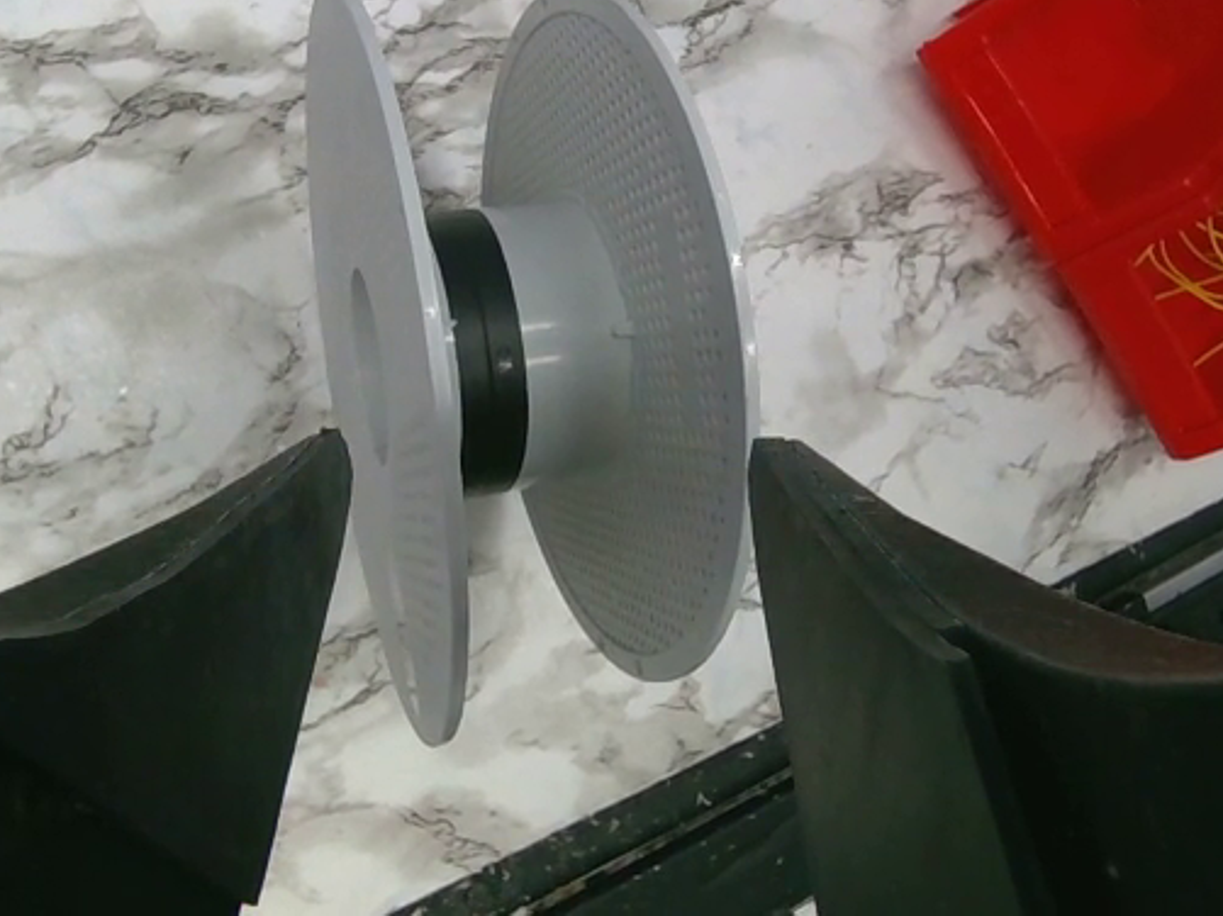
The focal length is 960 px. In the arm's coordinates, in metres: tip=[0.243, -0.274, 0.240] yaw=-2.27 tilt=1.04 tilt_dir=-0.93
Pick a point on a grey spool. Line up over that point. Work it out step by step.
Grey spool: at (615, 334)
Where the gripper would land: (360, 464)
Error right in the image ~ 0.045 m
Error up in the image ~ 0.032 m
Image right, in the arm's axes = (cos(yaw), sin(yaw)) = (cos(-2.27), sin(-2.27)) = (-0.644, -0.765)
Image up, in the arm's axes = (-sin(yaw), cos(yaw)) = (0.765, -0.644)
Move = error right * image right + error up * image up = 0.045 * (-0.644, -0.765) + 0.032 * (0.765, -0.644) = (-0.004, -0.055) m
Target = tip + move = (0.243, -0.274) + (-0.004, -0.055) = (0.239, -0.329) m
Distance to move = sqrt((-0.004)**2 + (-0.055)**2) = 0.055 m
Lined up before the move (within 0.02 m)? 0.055 >= 0.02, so no
